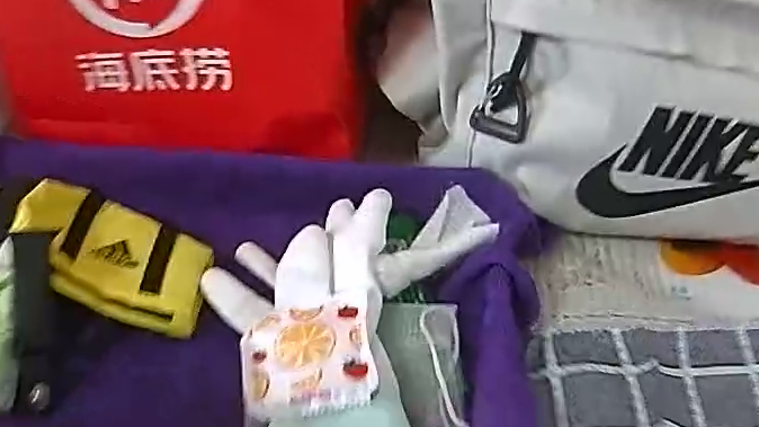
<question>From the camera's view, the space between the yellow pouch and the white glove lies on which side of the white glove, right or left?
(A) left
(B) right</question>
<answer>(A) left</answer>
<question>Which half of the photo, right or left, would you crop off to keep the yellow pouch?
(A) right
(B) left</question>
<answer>(A) right</answer>
